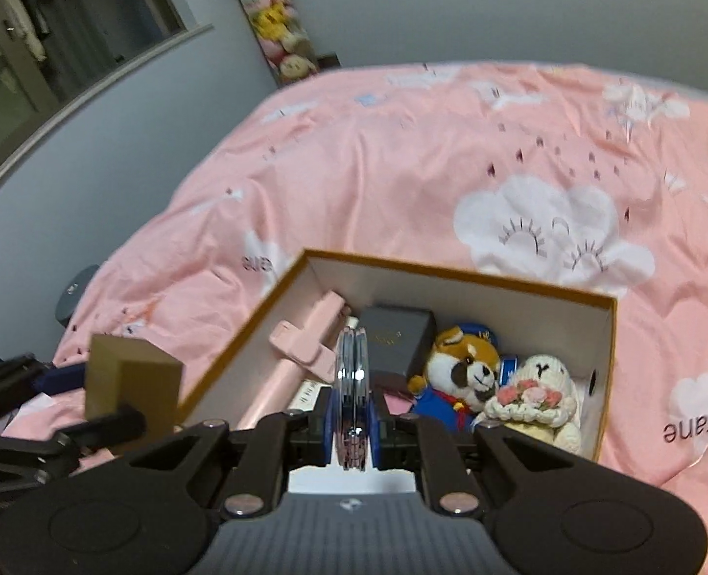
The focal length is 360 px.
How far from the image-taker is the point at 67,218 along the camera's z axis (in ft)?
3.363

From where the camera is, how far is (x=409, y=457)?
0.087 metres

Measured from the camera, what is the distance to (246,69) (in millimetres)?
1680

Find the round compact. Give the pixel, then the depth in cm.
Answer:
[353, 393], 11.6 cm

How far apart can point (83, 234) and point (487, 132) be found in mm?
1357

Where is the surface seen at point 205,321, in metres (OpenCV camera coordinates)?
(-0.180, 0.039, 0.419)

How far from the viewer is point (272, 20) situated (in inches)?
60.59

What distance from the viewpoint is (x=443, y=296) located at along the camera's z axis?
30.8cm

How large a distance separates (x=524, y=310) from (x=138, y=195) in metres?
1.499

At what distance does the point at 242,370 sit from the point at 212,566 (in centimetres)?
29.2

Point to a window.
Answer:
[65, 65]

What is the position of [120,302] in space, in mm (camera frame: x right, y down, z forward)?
(-382, 18, 513)

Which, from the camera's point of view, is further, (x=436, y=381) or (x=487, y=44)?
(x=487, y=44)

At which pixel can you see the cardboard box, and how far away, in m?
(609,324), 0.213 m

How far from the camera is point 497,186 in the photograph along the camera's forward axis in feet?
1.301

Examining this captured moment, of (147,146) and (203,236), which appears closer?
(203,236)

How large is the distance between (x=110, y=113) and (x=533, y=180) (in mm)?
1489

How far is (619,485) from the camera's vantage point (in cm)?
4.9

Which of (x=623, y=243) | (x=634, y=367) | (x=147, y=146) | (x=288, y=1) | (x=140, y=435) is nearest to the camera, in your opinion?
(x=140, y=435)

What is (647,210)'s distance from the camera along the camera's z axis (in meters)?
0.329
